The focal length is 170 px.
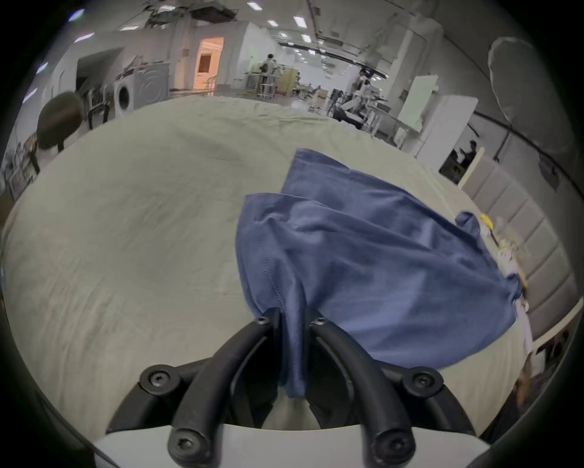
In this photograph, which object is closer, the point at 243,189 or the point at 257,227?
the point at 257,227

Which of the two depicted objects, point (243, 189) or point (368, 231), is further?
point (243, 189)

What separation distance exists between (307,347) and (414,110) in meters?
4.412

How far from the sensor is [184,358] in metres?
0.070

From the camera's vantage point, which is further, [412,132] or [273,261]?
[412,132]

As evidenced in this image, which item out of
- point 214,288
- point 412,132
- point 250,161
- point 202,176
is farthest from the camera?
point 412,132

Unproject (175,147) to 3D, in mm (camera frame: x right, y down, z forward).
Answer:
(-189, -141, 216)

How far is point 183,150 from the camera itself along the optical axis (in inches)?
8.38

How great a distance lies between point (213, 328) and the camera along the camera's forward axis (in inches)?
3.46

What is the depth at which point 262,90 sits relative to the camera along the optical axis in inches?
155.49

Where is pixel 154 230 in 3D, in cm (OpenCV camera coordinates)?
(-11.8, -0.4, 11.9)

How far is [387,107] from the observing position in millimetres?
2739

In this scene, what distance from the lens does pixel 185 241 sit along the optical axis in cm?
12.1

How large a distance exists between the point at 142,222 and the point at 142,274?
0.056m

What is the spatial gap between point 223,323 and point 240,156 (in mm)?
219

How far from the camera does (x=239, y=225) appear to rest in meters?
0.140

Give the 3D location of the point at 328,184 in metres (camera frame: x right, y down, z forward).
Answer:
(0.047, -0.066, 0.218)

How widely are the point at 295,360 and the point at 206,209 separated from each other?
0.465 feet

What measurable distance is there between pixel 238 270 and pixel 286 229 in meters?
0.050

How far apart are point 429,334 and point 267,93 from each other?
19.426 feet

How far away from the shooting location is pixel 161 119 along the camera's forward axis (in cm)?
31.5

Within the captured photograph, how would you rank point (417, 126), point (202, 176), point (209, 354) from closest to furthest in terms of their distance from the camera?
point (209, 354)
point (202, 176)
point (417, 126)

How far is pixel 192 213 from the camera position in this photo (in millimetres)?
141
